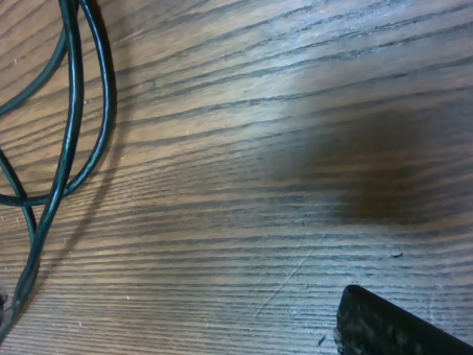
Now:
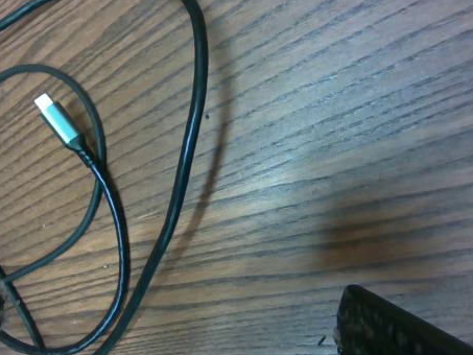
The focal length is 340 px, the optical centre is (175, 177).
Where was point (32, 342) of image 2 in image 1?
[13, 192]
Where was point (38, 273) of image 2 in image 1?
[14, 116]
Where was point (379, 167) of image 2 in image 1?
out of view
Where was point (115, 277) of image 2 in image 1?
[97, 114]
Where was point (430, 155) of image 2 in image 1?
out of view
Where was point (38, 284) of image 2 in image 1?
[15, 128]
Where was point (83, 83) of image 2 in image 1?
out of view
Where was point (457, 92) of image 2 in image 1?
out of view
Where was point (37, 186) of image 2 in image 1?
[3, 12]
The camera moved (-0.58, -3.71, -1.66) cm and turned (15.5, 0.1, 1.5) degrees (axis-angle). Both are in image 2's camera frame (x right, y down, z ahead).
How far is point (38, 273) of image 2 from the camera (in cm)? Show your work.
Same point in image 1: (14, 116)
Lens distortion: small
Corrected for the turn = (14, 116) rotated by (-15.5, -0.1, -1.5) degrees = (15, 213)
Parallax in y = 213 - 273 = -60 px
Pixels from centre = 213 - 177 = 36 px
Depth = (focal length * move down - pixels from centre * move ahead) / parallax = (340 * (-3.71) - 36 * (-1.66)) / (-60) = (-1261.4 - (-59.76)) / (-60) = -1201.64 / (-60) = 20.0 cm
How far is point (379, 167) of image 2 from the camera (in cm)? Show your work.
Same point in image 1: out of view, so can't triangulate
Depth: about 12.6 cm
